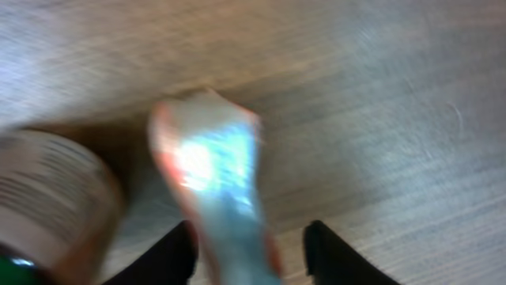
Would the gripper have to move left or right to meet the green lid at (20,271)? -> Easy: left.
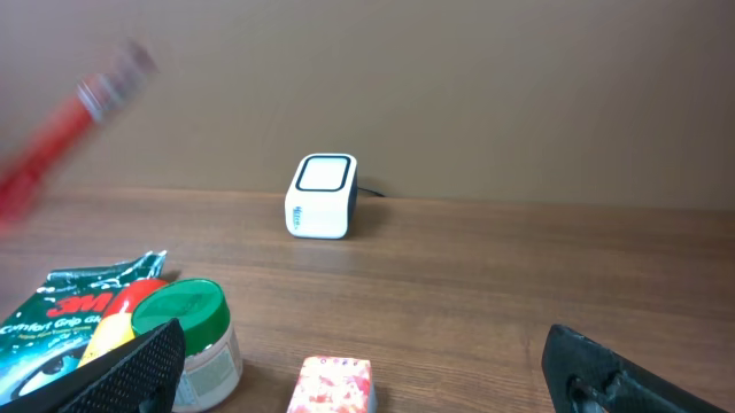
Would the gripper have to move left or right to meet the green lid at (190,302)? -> Easy: left.
